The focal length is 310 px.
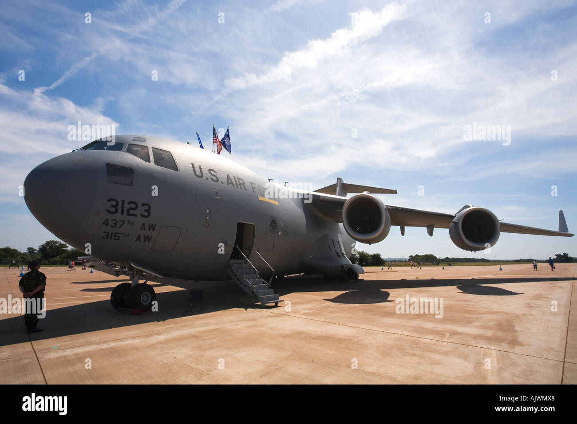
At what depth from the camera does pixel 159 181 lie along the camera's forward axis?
8.07 m

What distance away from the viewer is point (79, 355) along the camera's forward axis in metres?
4.75

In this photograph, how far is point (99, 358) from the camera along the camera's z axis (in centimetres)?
454

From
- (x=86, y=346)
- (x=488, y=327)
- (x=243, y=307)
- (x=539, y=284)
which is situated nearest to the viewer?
(x=86, y=346)

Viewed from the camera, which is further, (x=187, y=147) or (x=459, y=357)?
(x=187, y=147)

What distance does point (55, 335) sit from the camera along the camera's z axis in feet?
19.7

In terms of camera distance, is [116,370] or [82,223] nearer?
[116,370]

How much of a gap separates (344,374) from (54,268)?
58089 millimetres

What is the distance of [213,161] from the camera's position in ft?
32.9

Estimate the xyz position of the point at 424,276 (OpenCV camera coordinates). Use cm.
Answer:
(1017, 486, 2330)

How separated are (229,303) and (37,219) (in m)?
5.66

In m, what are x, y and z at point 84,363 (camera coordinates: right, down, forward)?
(-2.84, 2.11, 4.34)

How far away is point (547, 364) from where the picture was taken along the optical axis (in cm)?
420

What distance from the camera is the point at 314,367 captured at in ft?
13.4

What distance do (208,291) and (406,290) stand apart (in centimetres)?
869

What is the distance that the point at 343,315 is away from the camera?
7.91 m

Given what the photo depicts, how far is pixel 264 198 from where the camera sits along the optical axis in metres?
11.7

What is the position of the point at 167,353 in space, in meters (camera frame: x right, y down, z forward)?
(-1.84, 2.15, 4.73)

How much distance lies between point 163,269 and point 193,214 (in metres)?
1.74

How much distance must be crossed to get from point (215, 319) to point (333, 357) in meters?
3.81

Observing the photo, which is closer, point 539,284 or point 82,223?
point 82,223

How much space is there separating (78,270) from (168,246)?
3753 centimetres

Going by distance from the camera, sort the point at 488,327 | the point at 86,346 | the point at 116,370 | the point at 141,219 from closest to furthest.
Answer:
the point at 116,370, the point at 86,346, the point at 488,327, the point at 141,219
